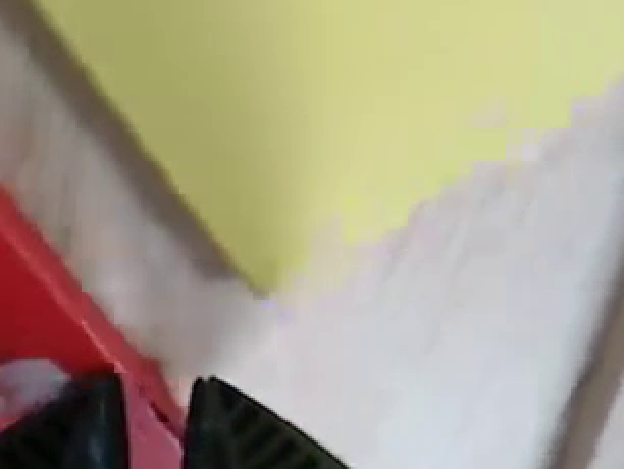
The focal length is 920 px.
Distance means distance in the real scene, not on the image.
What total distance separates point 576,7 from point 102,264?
72mm

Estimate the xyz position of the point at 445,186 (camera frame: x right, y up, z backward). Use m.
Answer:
(0.019, 0.007, -0.136)

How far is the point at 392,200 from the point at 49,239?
0.163ft

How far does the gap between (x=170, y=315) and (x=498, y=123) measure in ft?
0.177

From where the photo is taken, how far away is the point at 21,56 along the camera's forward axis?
124mm

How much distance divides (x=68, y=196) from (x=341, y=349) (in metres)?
0.048

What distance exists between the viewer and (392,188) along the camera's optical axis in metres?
0.130

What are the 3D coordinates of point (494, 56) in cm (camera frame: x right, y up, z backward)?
(2.3, 2.3, -12.6)

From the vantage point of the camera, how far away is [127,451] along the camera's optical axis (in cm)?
12.7

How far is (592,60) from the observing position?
12.7 cm

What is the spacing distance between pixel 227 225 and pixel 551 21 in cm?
4.9

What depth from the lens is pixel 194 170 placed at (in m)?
0.125

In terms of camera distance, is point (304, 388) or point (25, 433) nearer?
point (25, 433)

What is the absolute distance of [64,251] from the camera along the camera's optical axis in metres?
0.134

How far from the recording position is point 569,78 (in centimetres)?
12.8

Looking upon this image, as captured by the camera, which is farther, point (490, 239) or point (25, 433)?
point (490, 239)

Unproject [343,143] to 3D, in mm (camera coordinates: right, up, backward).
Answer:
(4, 12, -127)

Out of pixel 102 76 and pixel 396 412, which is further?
pixel 396 412

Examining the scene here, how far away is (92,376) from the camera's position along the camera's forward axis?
13.2 centimetres

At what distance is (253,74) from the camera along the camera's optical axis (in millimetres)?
122
